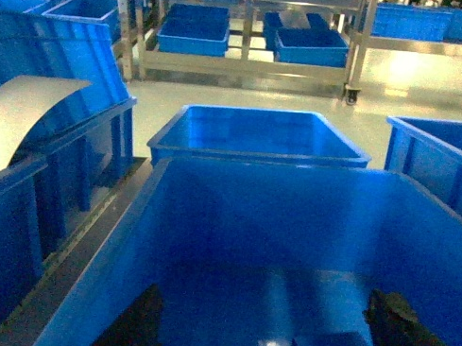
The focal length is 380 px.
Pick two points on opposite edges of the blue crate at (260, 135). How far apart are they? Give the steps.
Actual size ≈ 32.4 cm
Edge pixels: (156, 134), (346, 137)
Apparent size = √((346 − 156)² + (137 − 134)²) = 190 px
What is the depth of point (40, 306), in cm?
41.7
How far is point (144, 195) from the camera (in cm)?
36.9
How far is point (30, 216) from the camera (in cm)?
44.9
